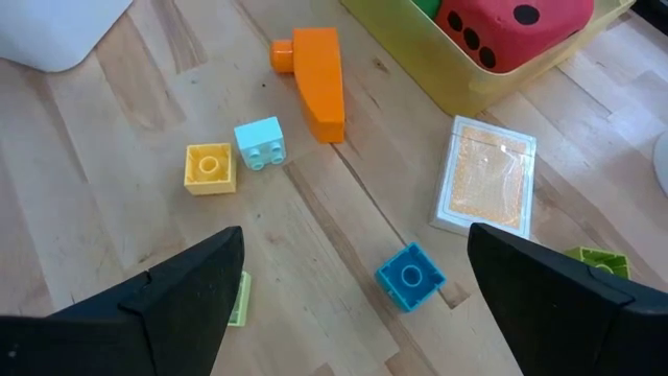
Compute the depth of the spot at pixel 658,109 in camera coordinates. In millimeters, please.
about 305mm
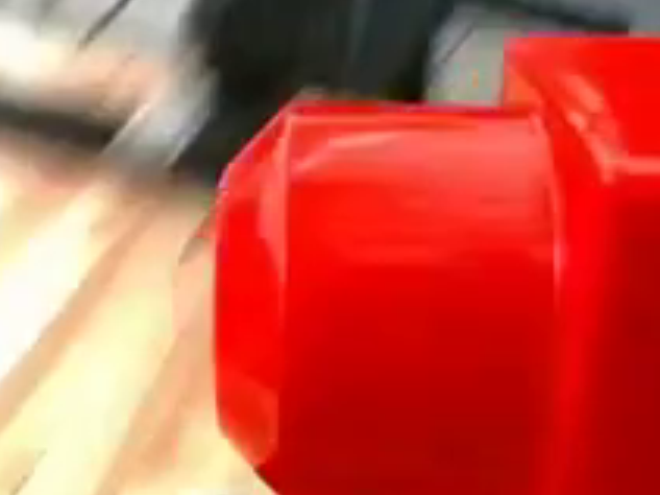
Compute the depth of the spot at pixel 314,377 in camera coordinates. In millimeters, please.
about 67mm
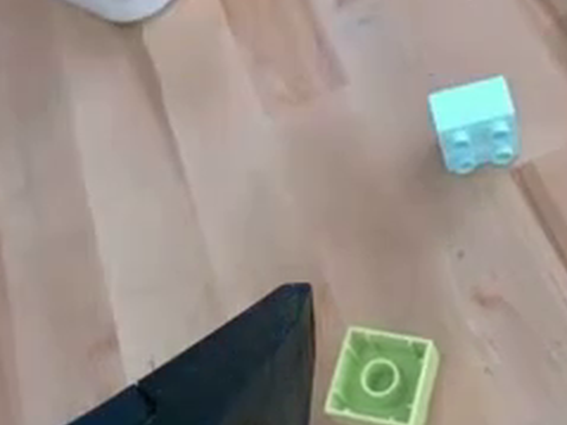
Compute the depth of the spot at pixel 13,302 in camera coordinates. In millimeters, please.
about 365mm
